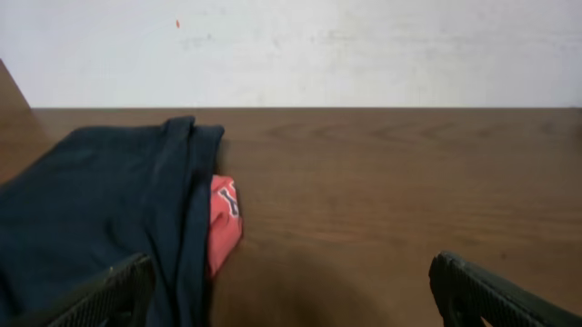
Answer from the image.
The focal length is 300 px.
Q: Using depth, how far is point (255,138) from point (427,99)? Tell me briefly.
A: Straight line: 37 cm.
Q: Please tell me the depth of point (427,99) as seen from the camera. Tell me briefly.
A: Looks like 62 cm.
Q: Tell me if point (255,138) is nearer to the camera than 100 cm. (Y/N)
A: Y
